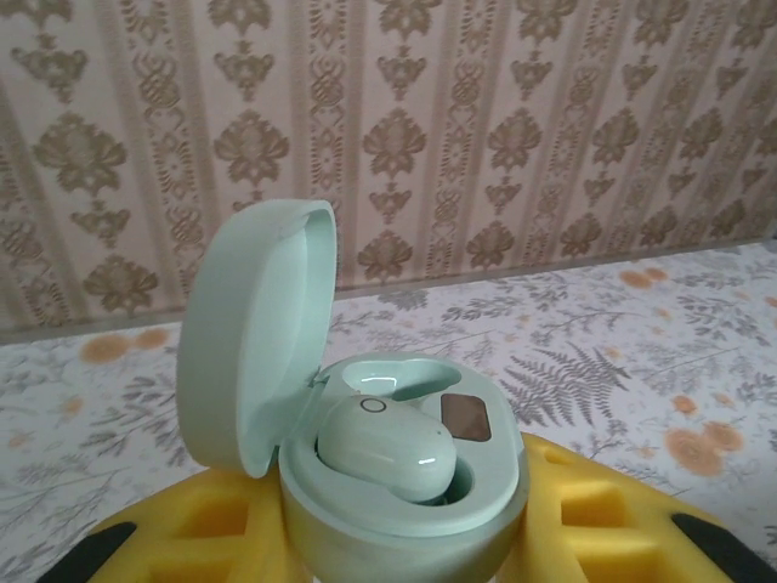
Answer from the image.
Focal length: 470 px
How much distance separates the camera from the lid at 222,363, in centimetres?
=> 5.8
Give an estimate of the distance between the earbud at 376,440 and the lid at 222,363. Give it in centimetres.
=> 2.4
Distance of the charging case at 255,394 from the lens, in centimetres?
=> 8.0
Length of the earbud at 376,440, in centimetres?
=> 2.1
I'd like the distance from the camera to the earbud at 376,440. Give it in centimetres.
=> 6.7
